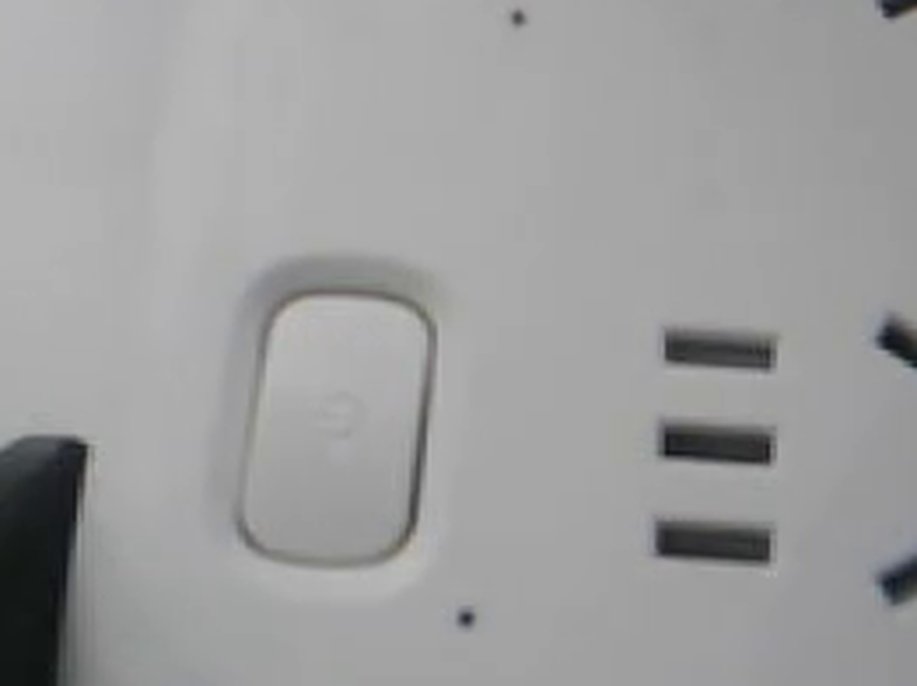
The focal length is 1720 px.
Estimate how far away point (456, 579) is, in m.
0.103
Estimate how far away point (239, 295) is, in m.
0.109
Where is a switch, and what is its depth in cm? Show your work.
Location: (344, 425)
Edge pixels: (319, 563), (351, 292)
Size in the image = √((351 − 319)² + (563 − 292)²) = 273 px
Actual size ≈ 1.7 cm
Depth = focal length × actual size / size in the image = 1720 × 1.7 / 273 = 10.7 cm
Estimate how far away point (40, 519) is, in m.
0.105
